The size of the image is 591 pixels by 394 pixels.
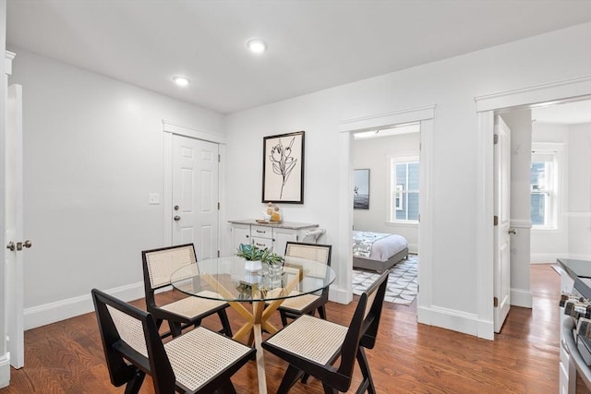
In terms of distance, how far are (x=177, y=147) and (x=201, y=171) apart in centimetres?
48

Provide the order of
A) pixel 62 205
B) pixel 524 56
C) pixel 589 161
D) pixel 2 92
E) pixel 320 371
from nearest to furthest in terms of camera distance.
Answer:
pixel 320 371 < pixel 2 92 < pixel 524 56 < pixel 62 205 < pixel 589 161

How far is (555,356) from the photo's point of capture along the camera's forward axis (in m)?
2.12

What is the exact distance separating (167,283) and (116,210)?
5.29ft

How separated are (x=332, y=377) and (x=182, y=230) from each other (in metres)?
3.10

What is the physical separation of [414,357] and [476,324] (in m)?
0.77

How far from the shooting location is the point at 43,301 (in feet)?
8.66

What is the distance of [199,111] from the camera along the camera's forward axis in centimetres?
405

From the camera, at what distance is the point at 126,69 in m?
2.88

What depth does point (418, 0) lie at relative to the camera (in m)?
1.84

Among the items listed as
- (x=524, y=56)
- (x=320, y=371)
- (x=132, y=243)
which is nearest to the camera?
(x=320, y=371)

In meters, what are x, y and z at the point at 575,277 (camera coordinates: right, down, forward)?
(1.01, 0.29, 1.01)

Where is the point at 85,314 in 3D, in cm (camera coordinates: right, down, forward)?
(-216, 121, 288)

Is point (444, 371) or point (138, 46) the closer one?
point (444, 371)

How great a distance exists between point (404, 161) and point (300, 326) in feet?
17.6

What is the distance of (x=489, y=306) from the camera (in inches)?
95.1

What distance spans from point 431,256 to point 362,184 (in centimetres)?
417

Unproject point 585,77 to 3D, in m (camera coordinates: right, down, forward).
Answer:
(2.14, -0.88, 2.07)

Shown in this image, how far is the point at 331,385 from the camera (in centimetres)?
125

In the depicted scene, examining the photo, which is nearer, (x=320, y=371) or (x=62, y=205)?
(x=320, y=371)

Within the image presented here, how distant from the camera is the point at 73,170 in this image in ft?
9.31

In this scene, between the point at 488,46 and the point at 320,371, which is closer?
the point at 320,371

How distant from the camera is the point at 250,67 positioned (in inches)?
111
